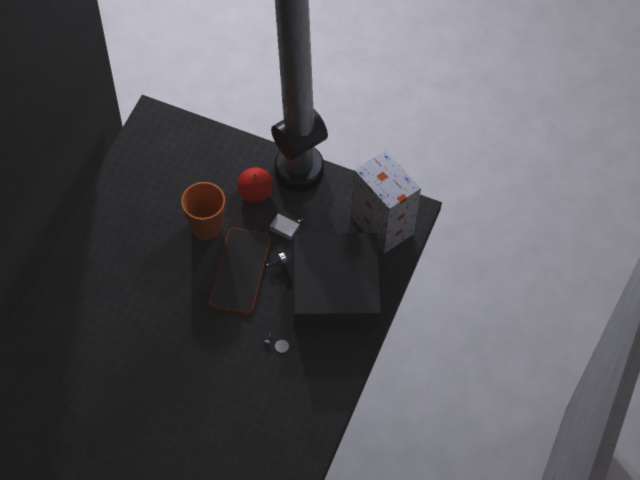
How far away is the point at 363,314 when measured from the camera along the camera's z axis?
2.163 metres

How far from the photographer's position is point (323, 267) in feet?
7.219

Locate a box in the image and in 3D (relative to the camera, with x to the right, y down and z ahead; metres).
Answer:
[385, 201], at (0.108, -0.064, 2.158)

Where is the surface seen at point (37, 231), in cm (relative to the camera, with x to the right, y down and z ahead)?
(-51.3, -1.5, 237.1)

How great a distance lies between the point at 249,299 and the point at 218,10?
1.359m

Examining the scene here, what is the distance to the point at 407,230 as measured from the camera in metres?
2.274

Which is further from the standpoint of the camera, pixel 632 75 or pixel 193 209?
pixel 632 75

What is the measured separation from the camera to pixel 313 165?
233.2cm

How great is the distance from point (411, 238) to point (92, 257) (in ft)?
1.835

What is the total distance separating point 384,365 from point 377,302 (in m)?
0.757

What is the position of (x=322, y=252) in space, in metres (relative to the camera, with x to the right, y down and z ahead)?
(0.004, 0.021, 2.214)

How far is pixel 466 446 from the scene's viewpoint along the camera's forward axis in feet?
9.239

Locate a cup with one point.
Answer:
(204, 209)

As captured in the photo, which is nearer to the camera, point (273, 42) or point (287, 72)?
point (287, 72)

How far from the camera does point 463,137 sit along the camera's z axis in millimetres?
3207

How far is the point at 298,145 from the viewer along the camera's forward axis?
2220mm

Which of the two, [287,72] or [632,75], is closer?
[287,72]

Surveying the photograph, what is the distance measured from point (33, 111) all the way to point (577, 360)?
4.526 ft

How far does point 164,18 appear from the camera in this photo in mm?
3370
